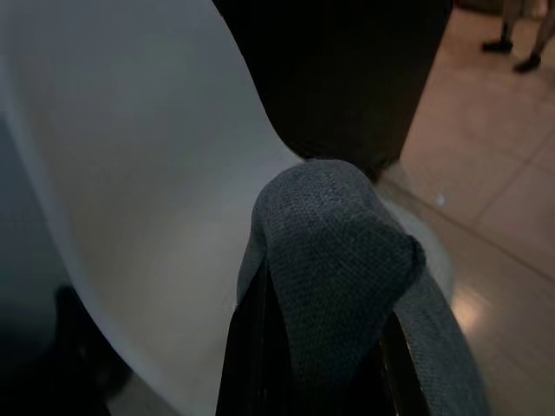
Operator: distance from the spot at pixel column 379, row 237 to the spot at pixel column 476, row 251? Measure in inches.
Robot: Around 45.0 in.
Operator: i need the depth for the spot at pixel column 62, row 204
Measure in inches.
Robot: Around 14.1 in.
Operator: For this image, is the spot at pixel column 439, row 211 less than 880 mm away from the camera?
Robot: Nope.
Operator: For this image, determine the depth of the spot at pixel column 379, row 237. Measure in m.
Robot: Around 0.061 m.
